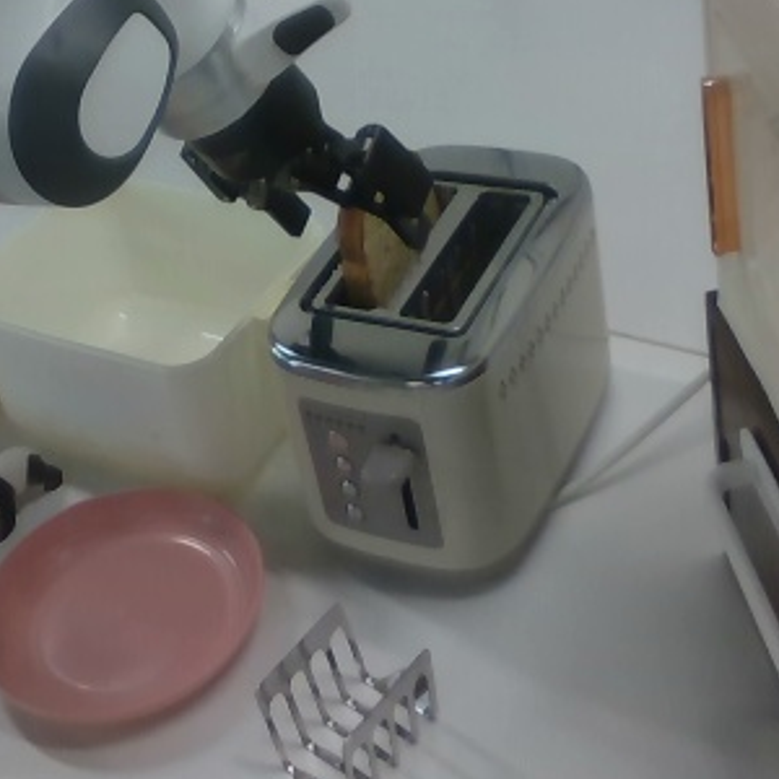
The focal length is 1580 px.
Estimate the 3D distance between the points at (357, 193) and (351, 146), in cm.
3.9
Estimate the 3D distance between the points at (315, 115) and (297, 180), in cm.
4.3
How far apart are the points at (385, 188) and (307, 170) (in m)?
0.048
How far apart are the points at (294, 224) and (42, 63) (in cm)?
32.1
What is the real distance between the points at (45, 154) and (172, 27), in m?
0.106
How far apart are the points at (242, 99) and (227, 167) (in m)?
0.059
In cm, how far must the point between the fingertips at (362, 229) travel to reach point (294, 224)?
4.5
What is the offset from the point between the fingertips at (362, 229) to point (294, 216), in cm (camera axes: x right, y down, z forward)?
-4.1, -0.8, 2.0
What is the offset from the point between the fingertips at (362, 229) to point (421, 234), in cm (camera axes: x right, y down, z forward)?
3.0, 0.3, -4.7
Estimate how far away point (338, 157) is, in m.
0.883
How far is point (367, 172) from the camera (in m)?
0.868
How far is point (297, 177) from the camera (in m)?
0.897
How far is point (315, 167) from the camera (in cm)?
89.1
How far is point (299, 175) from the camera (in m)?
0.898
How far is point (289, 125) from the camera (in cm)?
85.8
